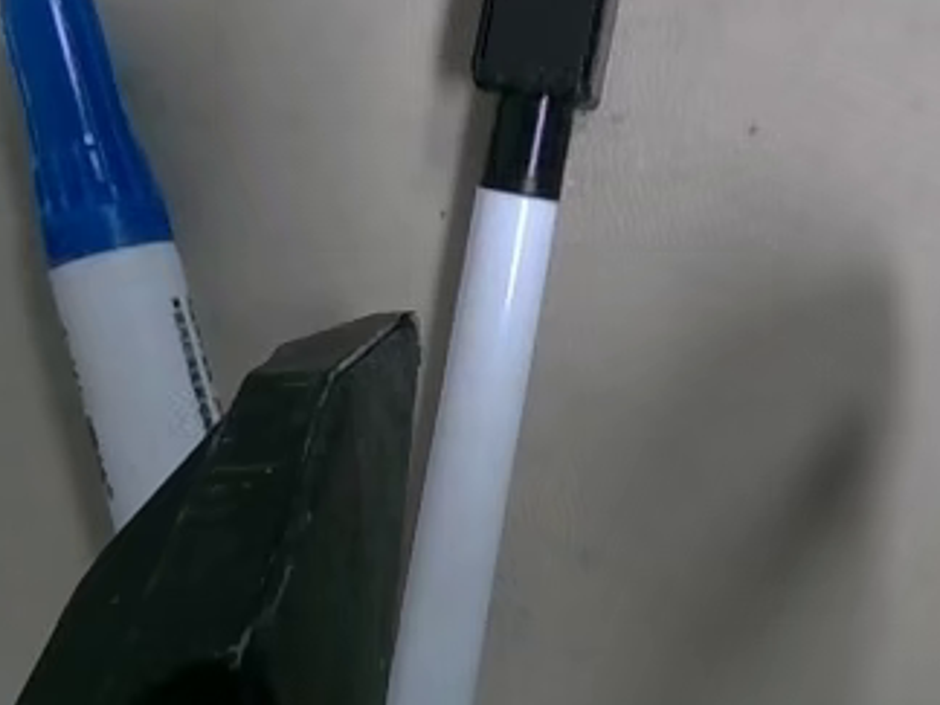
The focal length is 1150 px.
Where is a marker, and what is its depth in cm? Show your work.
Position in the image: (117, 277)
Edge pixels: (48, 255), (169, 223)
Apparent span = √((169 - 48)² + (255 - 223)²) = 125 px
Actual span ≈ 1.2 cm
Distance from the camera = focal length × actual span / apparent span = 1150 × 1.2 / 125 = 11.0 cm
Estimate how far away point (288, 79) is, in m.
0.13
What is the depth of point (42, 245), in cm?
12.9
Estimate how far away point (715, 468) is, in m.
0.12
